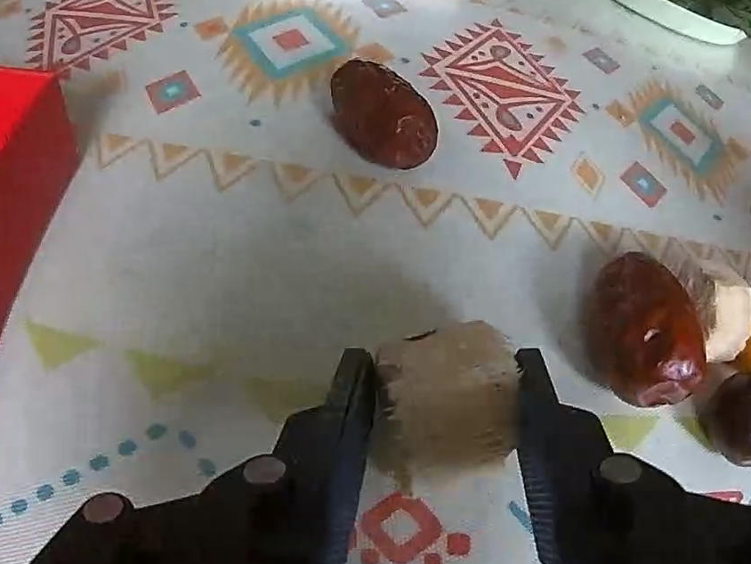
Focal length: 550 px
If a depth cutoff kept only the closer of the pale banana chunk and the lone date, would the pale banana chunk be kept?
yes

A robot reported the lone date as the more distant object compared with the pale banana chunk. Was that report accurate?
yes

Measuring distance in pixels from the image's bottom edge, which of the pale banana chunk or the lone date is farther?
the lone date

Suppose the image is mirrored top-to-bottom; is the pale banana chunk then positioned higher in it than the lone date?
yes

